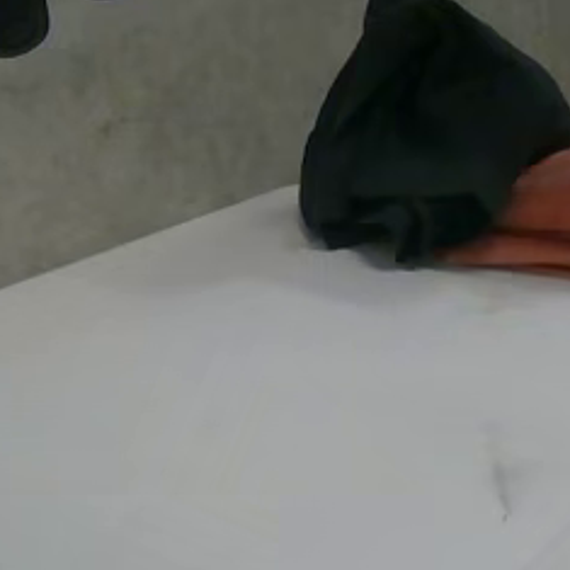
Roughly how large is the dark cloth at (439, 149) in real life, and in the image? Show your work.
True size ≈ 19.0 cm
Edges: (395, 256), (490, 30)
Size in the image = √((490 - 395)² + (256 - 30)²) = 245 px
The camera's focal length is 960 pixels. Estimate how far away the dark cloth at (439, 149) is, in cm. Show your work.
Distance from the camera = focal length · true size / size in the image = 960 · 19.0 / 245 = 74.4 cm
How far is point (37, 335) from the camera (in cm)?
67.7
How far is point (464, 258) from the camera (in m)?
0.705
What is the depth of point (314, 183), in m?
0.767
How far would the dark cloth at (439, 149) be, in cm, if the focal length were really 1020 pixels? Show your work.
Distance from the camera = focal length · true size / size in the image = 1020 · 19.0 / 245 = 79.1 cm
